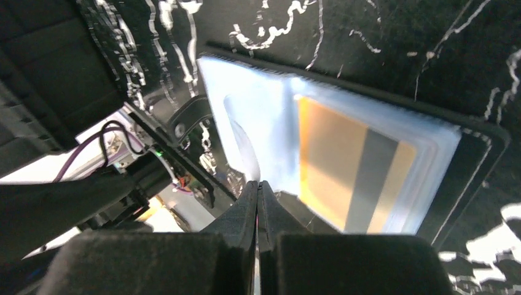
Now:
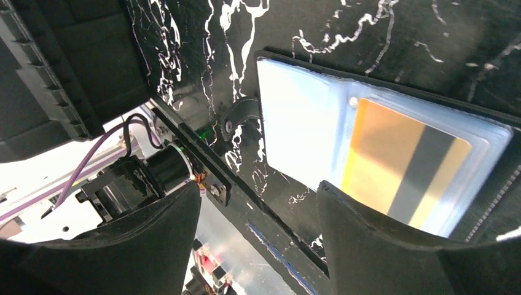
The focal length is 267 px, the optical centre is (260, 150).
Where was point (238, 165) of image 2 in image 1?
[214, 167]
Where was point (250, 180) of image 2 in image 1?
[227, 183]
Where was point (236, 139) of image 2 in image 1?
[205, 142]
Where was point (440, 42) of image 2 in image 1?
[373, 28]
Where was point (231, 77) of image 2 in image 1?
[185, 79]
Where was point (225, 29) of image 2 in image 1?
[168, 28]
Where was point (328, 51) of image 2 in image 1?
[266, 47]
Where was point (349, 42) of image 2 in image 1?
[284, 35]
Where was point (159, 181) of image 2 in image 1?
[140, 189]
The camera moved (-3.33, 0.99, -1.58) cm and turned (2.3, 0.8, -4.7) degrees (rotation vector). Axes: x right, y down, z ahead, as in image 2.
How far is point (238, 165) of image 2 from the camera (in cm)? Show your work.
In image 1: (214, 167)
Lens distortion: small
Corrected for the turn = (214, 167) rotated by (-2.3, -0.8, 4.7) degrees = (208, 174)
Parallax in x = 208 − 238 = -30 px
Pixels from centre = 208 − 260 = -52 px
Depth = (focal length × move right − pixels from centre × move ahead) ÷ parallax = (267 × (-3.33) − (-52) × (-1.58)) ÷ (-30) = (-889.11 − 82.16) ÷ (-30) = -971.27 ÷ (-30) = 32.4 cm
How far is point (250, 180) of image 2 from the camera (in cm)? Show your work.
In image 1: (227, 183)
Lens distortion: small
Corrected for the turn = (227, 183) rotated by (-2.3, -0.8, 4.7) degrees = (220, 191)
Parallax in x = 220 − 250 = -30 px
Pixels from centre = 220 − 260 = -40 px
Depth = (focal length × move right − pixels from centre × move ahead) ÷ parallax = (267 × (-3.33) − (-40) × (-1.58)) ÷ (-30) = (-889.11 − 63.2) ÷ (-30) = -952.31 ÷ (-30) = 31.7 cm
